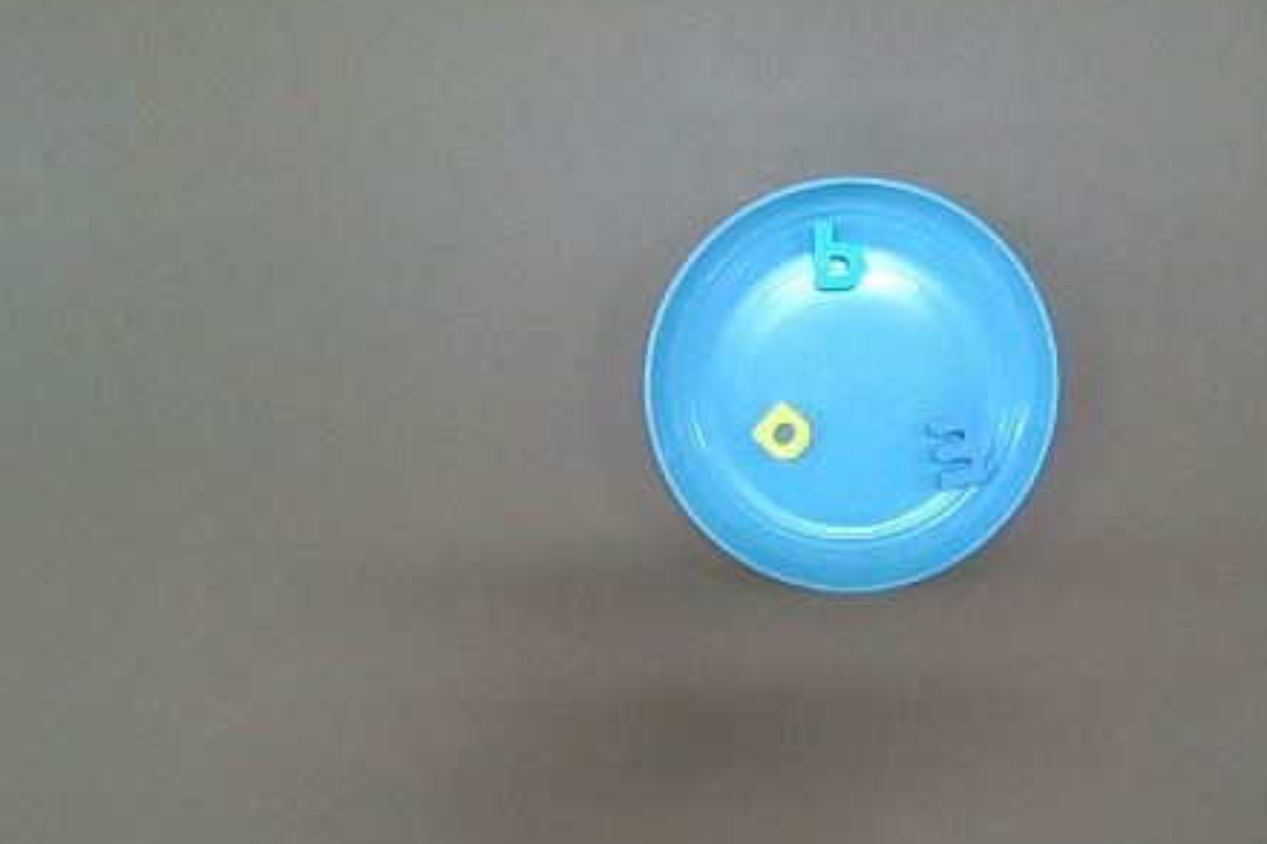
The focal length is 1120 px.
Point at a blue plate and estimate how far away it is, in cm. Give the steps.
Pixel: (853, 537)
Opposite edges: (643, 385), (1061, 385)
Span in the image = 1061 - 643 = 418 px
Physical span ≈ 19.8 cm
Depth = focal length × physical span / span in the image = 1120 × 19.8 / 418 = 53.1 cm
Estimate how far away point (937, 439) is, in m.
0.551
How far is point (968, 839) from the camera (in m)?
0.595
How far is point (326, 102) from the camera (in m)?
0.530
